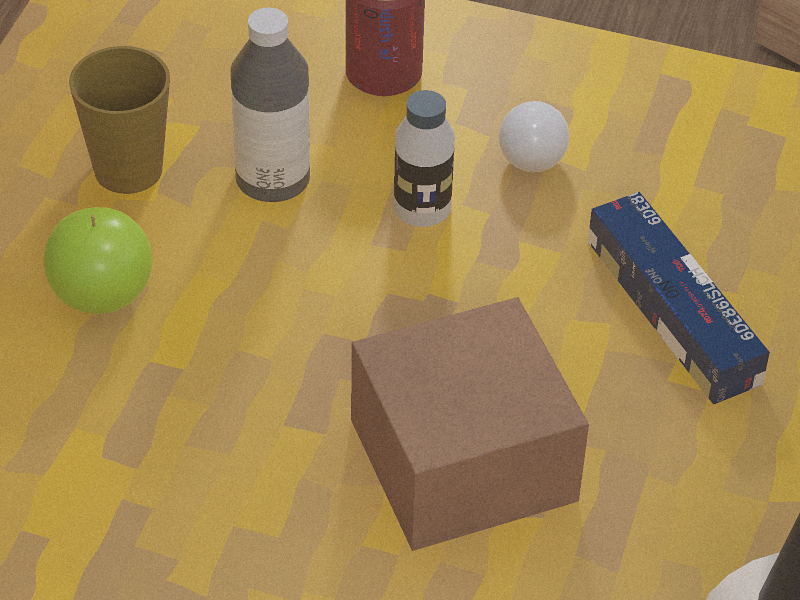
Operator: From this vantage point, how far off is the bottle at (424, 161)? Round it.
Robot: 6 feet
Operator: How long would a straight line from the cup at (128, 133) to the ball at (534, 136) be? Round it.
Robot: 1 foot
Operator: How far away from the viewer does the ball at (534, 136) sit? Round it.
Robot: 6 feet
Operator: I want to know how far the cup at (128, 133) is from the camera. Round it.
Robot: 6 feet
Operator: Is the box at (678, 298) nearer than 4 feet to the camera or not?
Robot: no
